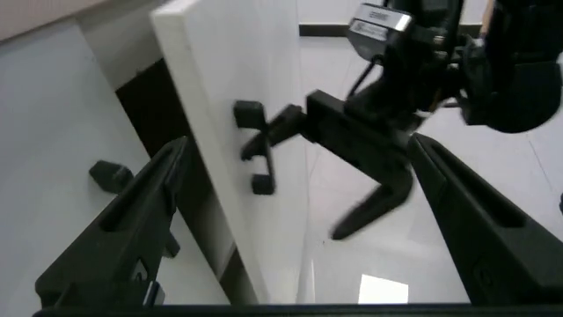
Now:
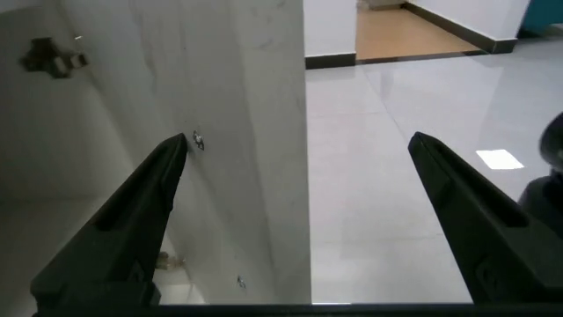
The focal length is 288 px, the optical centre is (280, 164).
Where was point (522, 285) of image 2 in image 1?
on the gripper
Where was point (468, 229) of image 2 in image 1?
on the gripper
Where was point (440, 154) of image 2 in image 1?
on the gripper
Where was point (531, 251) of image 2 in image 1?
on the gripper
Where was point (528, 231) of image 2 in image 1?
on the gripper
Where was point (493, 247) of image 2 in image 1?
on the gripper
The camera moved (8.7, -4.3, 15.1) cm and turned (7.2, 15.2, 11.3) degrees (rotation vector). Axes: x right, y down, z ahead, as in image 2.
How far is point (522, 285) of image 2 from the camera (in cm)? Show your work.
Same point in image 1: it moves with the camera, so can't triangulate
Depth by eye ≈ 6.9 cm
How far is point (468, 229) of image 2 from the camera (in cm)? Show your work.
Same point in image 1: it moves with the camera, so can't triangulate
Depth by eye ≈ 8.8 cm
